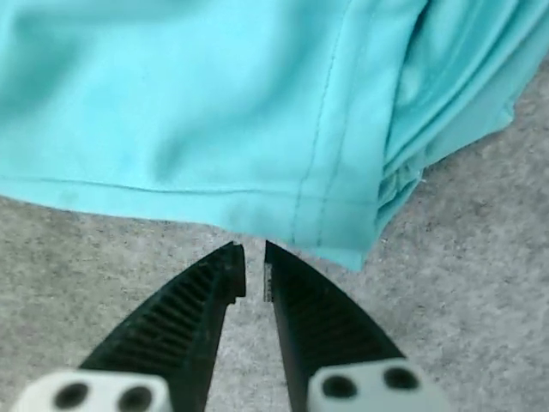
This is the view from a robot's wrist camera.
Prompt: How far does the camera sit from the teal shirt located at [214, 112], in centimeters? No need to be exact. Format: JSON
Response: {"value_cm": 12}

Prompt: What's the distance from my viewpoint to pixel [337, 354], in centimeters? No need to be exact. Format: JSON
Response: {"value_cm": 8}

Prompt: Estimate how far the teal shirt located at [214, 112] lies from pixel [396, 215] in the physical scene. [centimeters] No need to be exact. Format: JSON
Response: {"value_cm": 8}

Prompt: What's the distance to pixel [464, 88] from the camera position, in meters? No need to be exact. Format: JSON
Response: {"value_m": 0.11}

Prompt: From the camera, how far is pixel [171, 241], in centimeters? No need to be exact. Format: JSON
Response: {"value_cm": 15}

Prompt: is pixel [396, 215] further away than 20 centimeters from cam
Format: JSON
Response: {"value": false}

